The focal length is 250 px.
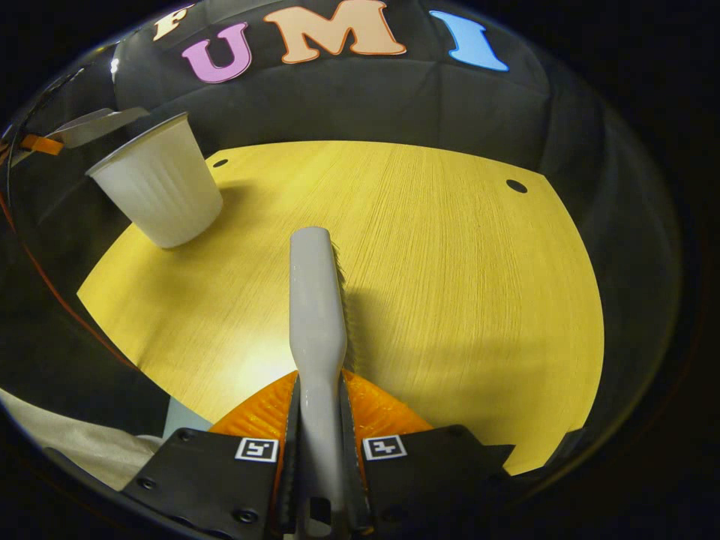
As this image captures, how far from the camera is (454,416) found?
155 millimetres

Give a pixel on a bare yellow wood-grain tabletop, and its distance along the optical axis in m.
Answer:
[438, 285], 0.235 m

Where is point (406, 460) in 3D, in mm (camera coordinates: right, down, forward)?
(19, 64, 52)

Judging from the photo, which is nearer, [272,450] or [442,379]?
[272,450]

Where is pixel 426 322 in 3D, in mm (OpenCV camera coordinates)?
(60, 51, 210)

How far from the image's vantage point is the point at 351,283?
237 millimetres

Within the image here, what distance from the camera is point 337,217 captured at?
29.9cm

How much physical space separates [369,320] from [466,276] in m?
0.12

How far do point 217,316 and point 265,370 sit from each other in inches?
3.45

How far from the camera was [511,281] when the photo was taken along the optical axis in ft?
0.77

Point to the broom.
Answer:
[316, 300]

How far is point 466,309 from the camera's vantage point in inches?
8.55

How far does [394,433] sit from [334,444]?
2.6 centimetres

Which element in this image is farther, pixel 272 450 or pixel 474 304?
pixel 474 304

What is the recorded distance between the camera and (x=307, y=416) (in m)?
0.09

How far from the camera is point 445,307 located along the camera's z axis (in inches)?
8.62

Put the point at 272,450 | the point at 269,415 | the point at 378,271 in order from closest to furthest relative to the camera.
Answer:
the point at 272,450 < the point at 269,415 < the point at 378,271

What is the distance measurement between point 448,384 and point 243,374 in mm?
176

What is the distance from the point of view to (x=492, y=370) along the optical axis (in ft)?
0.58
